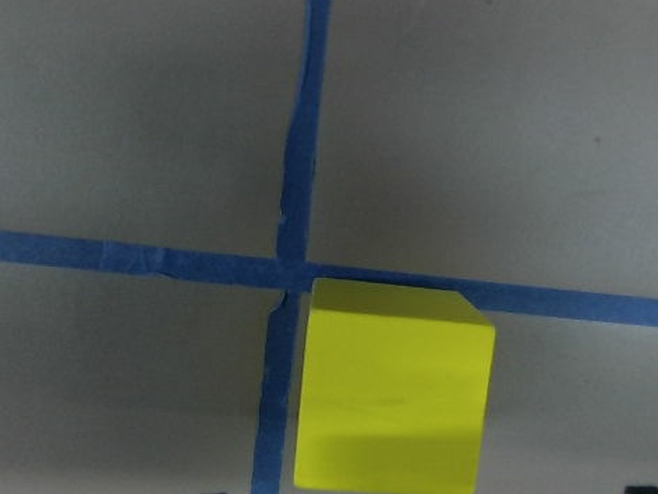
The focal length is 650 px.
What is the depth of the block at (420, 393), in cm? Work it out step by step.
Physical size ≈ 5.0 cm
Endpoints: (302, 382), (486, 400)
Size in the image = √((486 − 302)² + (400 − 382)²) = 185 px
Distance = focal length × physical size ÷ size in the image = 650 × 5.0 ÷ 185 = 17.6 cm
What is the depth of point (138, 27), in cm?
20.4
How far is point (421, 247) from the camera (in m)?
0.220
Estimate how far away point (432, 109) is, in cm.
21.4
